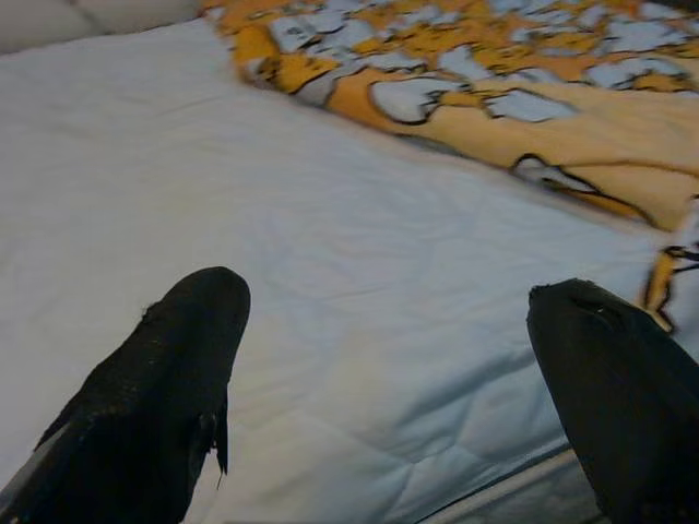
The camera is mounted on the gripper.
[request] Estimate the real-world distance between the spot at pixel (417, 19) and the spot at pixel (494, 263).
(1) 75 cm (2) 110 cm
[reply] (1)
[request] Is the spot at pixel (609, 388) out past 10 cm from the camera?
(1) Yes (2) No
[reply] (2)
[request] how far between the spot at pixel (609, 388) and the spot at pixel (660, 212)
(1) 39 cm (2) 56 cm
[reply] (1)
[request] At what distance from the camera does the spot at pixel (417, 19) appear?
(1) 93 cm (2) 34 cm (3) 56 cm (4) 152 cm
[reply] (1)
